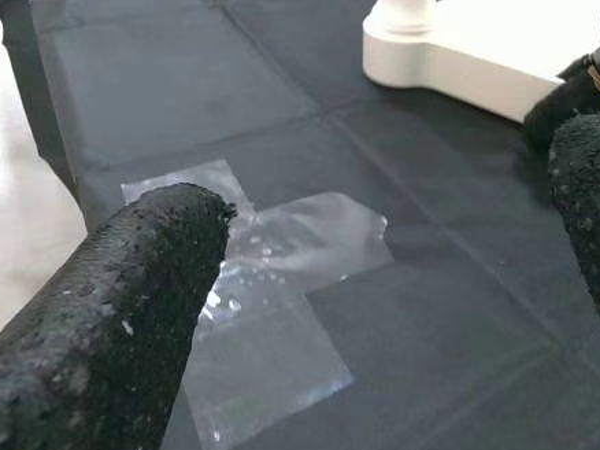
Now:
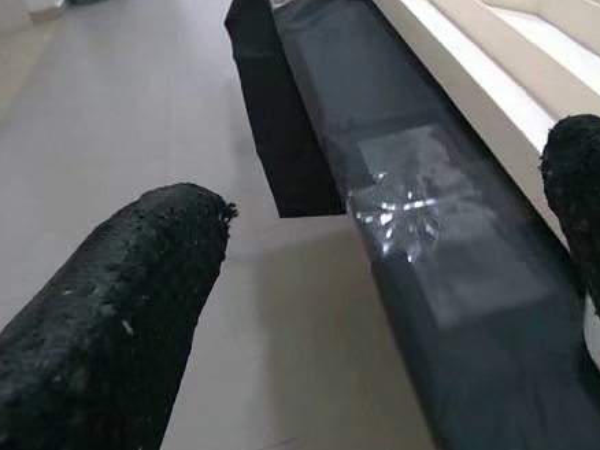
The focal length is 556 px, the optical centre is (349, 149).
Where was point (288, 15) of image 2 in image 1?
[50, 9]
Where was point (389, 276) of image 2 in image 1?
hidden
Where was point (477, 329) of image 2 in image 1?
out of view
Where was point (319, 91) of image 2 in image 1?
[80, 115]
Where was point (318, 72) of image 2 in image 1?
[80, 89]
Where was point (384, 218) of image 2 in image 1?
hidden
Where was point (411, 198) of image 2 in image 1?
hidden
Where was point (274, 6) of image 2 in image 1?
out of view
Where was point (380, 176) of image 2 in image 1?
hidden
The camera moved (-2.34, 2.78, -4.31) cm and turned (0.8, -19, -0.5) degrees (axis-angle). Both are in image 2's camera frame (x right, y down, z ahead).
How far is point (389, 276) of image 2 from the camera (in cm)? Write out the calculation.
Match in image 1: hidden, so can't triangulate
Depth ≈ 25.8 cm
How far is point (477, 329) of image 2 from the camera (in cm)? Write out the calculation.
Match in image 1: out of view, so can't triangulate
Depth ≈ 22.1 cm
